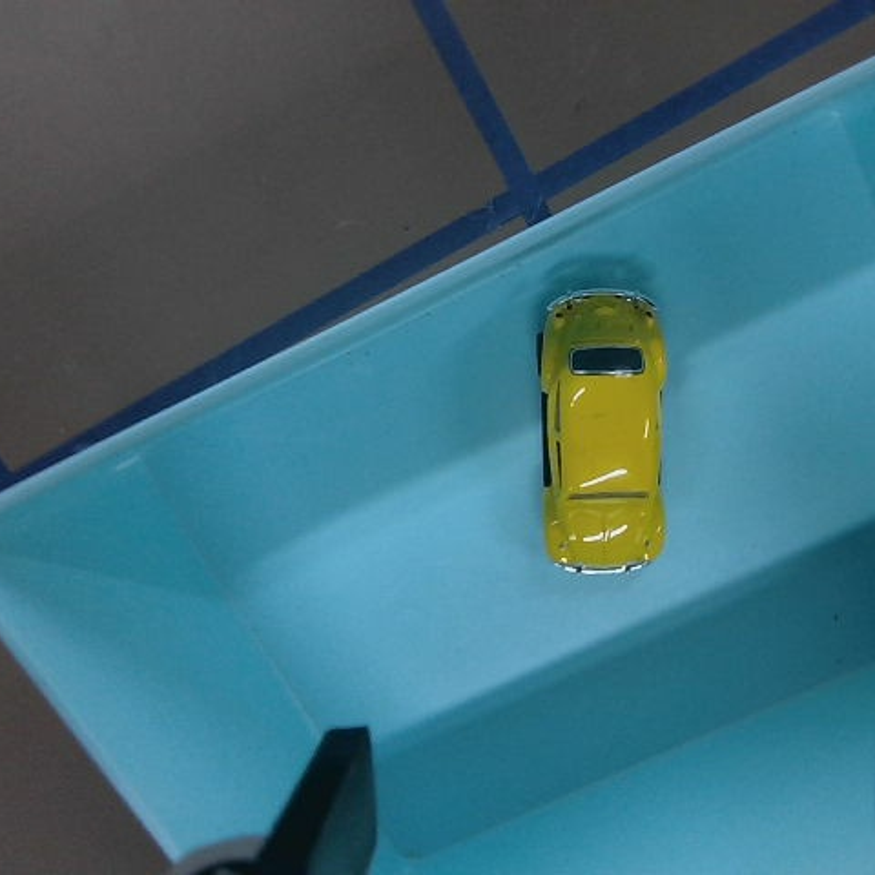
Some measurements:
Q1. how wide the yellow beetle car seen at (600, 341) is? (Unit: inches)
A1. The yellow beetle car seen at (600, 341): about 1.7 in.

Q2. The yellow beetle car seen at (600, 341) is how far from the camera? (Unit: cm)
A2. 29.8 cm, roughly.

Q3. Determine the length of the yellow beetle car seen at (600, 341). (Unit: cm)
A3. My estimate is 10.9 cm.

